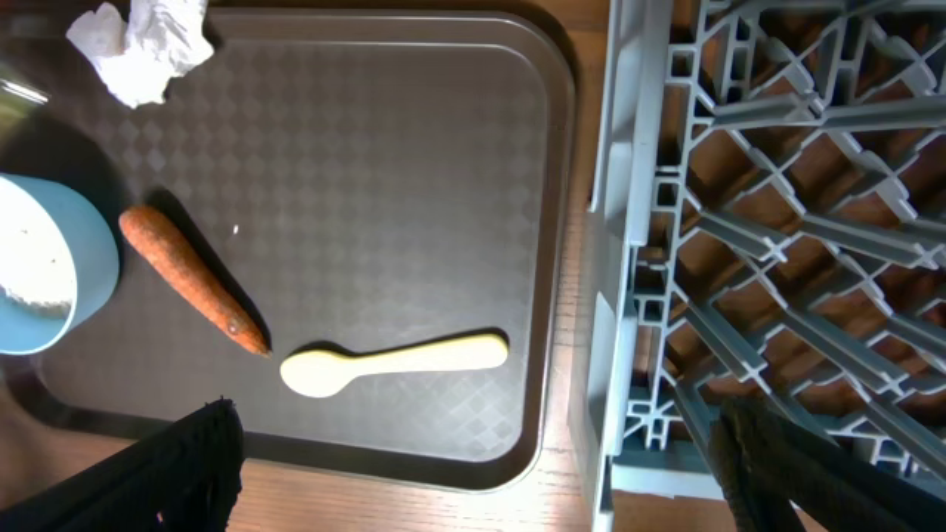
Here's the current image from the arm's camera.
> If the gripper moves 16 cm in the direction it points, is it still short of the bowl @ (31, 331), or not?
yes
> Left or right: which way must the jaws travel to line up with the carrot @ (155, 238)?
left
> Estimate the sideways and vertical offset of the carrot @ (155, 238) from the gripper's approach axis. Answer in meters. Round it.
0.20 m to the left, 0.04 m down
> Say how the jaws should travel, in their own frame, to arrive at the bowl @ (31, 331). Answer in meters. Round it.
0.31 m to the left, 0.11 m down, 0.21 m forward
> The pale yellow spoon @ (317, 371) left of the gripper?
yes
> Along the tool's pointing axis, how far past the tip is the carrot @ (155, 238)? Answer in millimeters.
207 mm
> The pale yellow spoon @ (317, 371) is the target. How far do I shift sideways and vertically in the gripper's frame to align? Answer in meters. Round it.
0.10 m to the left, 0.13 m down
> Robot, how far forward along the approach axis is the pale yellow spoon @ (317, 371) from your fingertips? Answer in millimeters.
194 mm
